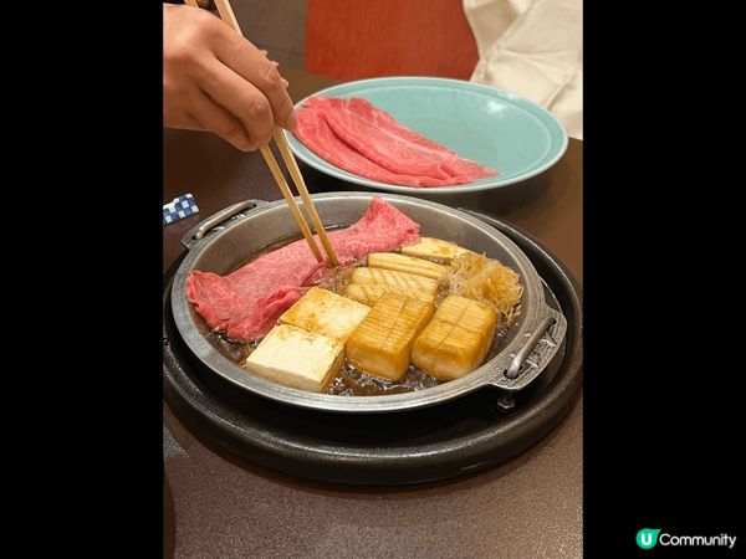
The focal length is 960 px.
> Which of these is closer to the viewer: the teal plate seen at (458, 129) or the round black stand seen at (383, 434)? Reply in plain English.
It looks like the round black stand is nearer.
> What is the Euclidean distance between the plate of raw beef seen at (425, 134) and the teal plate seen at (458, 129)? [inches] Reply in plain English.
1.4in or so.
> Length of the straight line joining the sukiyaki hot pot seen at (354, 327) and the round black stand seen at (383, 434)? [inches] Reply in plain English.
About 3.4in, straight-line.
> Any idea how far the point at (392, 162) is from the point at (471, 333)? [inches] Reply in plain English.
Close to 12.3in.
